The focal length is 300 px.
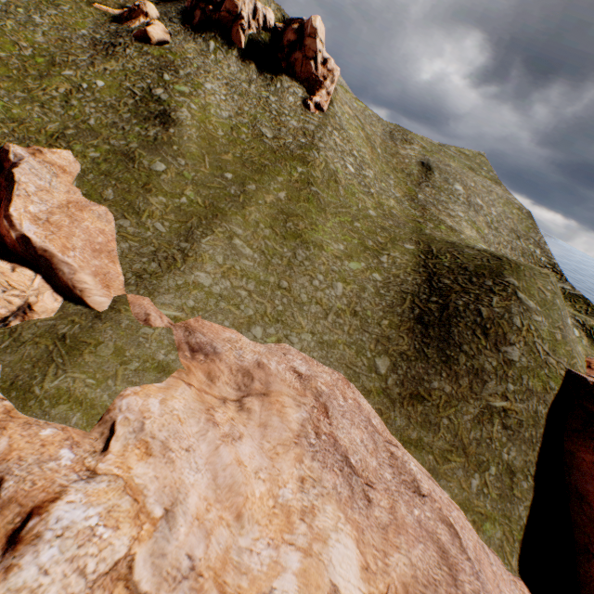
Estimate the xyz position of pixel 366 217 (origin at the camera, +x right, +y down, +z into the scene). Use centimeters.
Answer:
(824, -946, 3541)

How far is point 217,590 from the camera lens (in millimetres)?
11422

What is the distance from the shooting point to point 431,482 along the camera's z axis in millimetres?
18922

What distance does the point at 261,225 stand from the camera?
27.7 metres

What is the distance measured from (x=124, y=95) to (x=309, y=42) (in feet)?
87.1

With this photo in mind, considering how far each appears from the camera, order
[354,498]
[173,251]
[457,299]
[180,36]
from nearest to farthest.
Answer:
[354,498], [173,251], [457,299], [180,36]

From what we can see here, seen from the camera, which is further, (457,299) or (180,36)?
(180,36)

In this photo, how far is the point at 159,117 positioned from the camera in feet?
104

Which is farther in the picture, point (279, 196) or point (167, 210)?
point (279, 196)

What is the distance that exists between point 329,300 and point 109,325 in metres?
16.2

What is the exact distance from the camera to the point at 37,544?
10.1m

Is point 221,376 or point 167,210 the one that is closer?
point 221,376

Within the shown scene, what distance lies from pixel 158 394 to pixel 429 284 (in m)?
24.4

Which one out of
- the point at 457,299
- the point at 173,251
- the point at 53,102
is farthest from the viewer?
the point at 53,102

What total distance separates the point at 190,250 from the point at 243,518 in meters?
18.1

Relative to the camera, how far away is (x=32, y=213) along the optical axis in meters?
20.1

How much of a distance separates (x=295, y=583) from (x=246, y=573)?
7.02 ft

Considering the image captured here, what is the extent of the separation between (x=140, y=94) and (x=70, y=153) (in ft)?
40.1

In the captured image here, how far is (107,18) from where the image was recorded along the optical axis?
41.2 meters

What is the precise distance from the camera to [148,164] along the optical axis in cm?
2794

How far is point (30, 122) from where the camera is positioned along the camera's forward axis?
1081 inches

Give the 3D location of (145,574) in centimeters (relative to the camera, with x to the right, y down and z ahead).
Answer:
(-572, 1047, 1119)

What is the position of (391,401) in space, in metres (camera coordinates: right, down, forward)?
(6.99, 7.75, 22.05)
